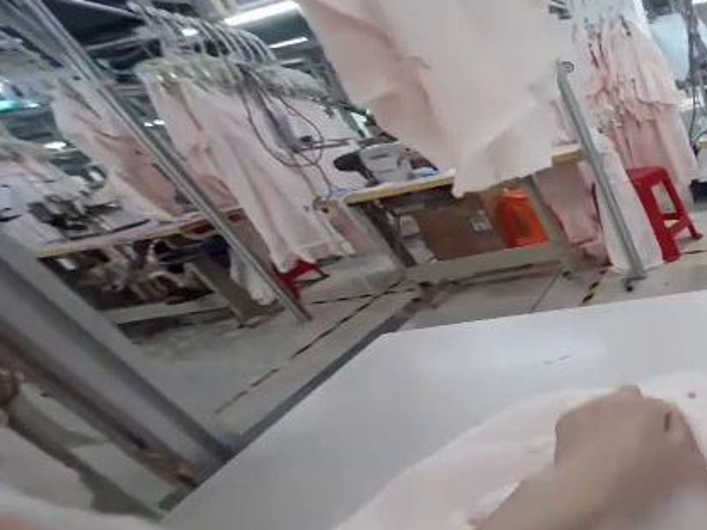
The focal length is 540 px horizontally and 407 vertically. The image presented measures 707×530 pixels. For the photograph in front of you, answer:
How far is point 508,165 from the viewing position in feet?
1.872

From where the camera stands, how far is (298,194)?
261.7cm

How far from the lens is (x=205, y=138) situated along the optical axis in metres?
2.937

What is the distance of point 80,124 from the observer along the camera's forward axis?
10.449ft

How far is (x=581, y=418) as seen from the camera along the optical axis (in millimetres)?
318

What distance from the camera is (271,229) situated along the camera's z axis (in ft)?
9.613

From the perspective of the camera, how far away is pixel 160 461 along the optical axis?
26.25 inches

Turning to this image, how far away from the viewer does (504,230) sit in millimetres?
3081
